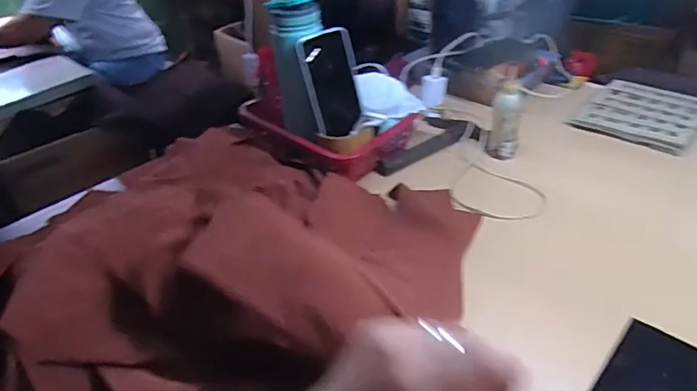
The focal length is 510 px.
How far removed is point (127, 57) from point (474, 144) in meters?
1.389

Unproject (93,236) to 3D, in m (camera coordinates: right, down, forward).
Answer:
(-0.295, 0.048, 0.584)

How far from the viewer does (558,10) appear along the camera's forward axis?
4.025ft

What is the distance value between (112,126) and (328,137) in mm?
751

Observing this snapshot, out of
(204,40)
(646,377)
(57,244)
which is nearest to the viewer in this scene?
(646,377)

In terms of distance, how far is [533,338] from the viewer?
52.6cm

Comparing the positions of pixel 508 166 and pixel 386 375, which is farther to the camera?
pixel 508 166

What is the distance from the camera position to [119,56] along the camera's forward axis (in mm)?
1704

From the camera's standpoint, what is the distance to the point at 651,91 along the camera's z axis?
87.8 centimetres

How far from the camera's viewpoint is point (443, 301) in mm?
569

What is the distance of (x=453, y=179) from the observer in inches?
29.53

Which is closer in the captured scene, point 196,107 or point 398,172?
point 398,172

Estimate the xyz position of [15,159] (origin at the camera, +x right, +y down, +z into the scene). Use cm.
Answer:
(-77.9, -8.4, 118.2)

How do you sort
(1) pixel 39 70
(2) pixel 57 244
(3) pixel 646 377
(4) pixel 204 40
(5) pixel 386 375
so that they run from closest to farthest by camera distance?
(5) pixel 386 375, (3) pixel 646 377, (2) pixel 57 244, (1) pixel 39 70, (4) pixel 204 40

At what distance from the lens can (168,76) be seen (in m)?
1.686

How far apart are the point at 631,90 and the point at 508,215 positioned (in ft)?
1.318

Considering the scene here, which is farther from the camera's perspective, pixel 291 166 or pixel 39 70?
pixel 39 70

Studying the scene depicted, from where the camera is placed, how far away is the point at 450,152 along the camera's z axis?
796 millimetres

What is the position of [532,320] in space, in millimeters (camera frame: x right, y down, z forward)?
(198, 135, 546)

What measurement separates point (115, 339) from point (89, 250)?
0.382 feet

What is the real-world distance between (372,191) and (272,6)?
296 millimetres

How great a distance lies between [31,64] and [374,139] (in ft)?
4.261

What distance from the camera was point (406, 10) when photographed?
2165 mm
